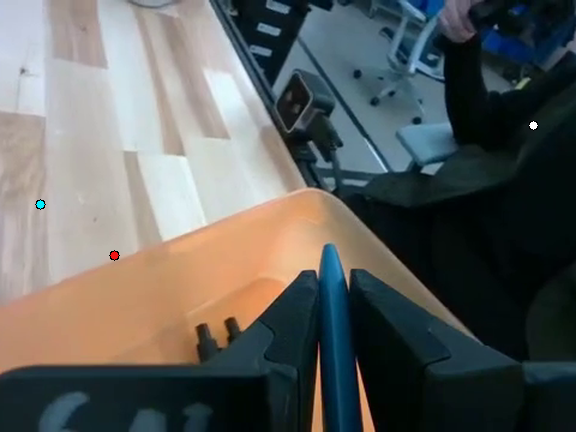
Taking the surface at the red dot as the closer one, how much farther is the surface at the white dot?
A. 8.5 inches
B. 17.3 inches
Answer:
B. 17.3 inches
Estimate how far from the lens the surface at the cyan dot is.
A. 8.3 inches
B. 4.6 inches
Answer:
A. 8.3 inches
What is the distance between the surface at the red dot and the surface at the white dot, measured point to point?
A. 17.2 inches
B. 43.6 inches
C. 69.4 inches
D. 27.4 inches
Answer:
D. 27.4 inches
